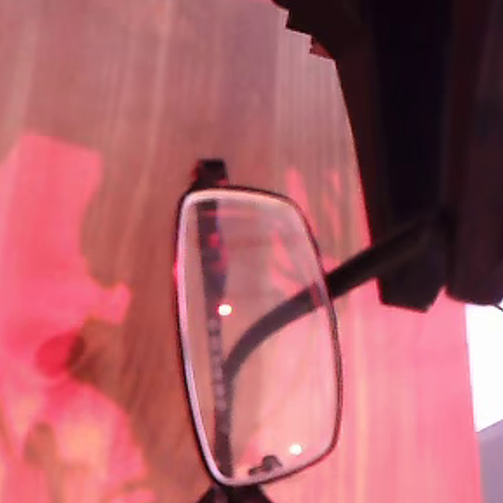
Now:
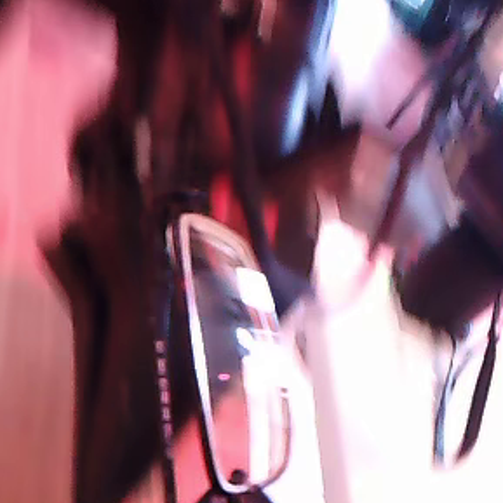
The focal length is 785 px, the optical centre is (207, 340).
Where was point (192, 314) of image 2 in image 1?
moved
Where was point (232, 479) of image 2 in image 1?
moved
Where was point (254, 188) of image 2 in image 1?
moved
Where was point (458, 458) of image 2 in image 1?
out of view
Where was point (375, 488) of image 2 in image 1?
out of view
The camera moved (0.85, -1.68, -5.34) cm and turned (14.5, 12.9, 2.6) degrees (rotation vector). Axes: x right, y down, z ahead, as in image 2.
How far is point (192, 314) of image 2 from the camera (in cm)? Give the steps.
Match in image 1: it moved, so can't triangulate
Depth ≈ 13.7 cm
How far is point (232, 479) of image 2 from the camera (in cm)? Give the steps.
Match in image 1: it moved, so can't triangulate
Depth ≈ 12.9 cm
